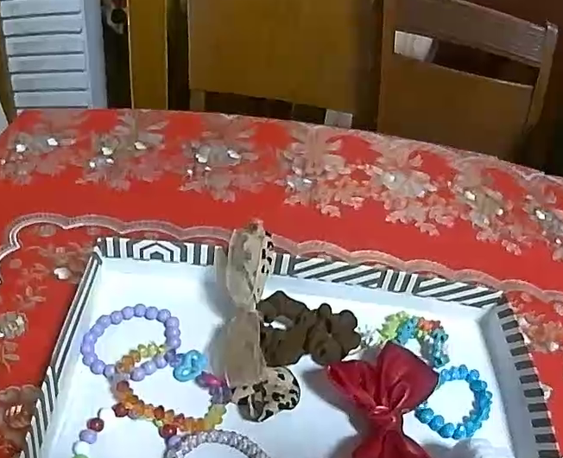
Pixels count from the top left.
Tell me the distance from the viewpoint to the point at x=296, y=298. (in centimetres)
=> roughly 41.3cm
Estimate the distance from the camera to the point at x=227, y=174. (in centimetres)
=> roughly 55.3cm
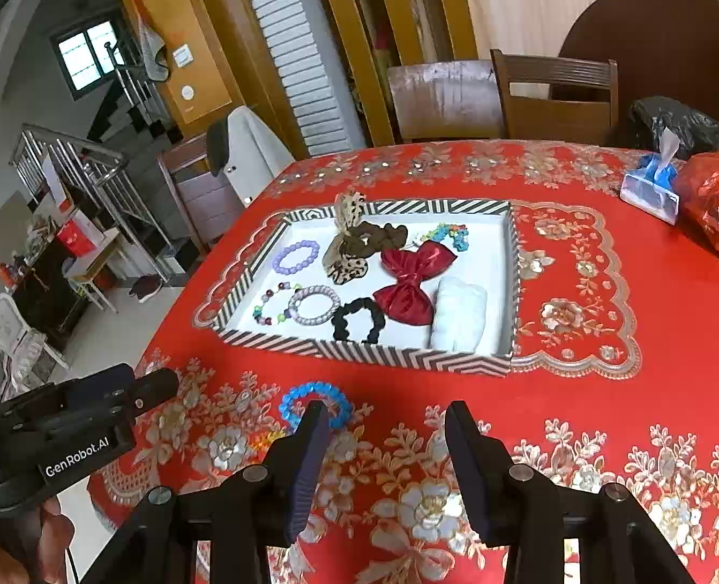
Tell me the distance from the viewpoint to the point at x=135, y=455. (in centimetres)
=> roughly 31.1cm
Estimate the distance from the camera to the point at x=461, y=192. (in centimetres)
=> roughly 48.2cm
